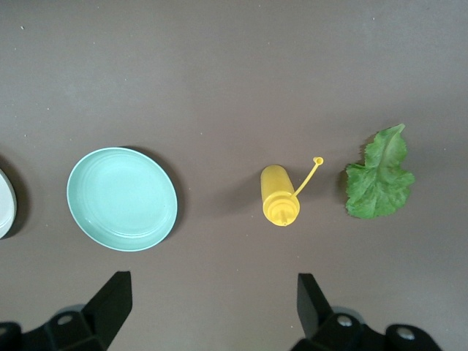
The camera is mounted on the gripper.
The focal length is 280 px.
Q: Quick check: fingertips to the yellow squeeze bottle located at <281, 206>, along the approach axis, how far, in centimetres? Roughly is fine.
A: 19
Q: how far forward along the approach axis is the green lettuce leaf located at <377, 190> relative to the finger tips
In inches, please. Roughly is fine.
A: 13
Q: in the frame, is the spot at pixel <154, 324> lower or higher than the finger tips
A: lower
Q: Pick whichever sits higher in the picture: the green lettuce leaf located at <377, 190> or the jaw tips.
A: the green lettuce leaf located at <377, 190>
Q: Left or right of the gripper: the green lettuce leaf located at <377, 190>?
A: right
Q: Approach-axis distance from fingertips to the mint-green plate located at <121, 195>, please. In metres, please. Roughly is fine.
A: 0.36
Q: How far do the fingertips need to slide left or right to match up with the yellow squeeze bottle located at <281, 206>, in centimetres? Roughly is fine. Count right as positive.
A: 7
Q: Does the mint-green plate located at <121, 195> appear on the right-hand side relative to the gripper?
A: no
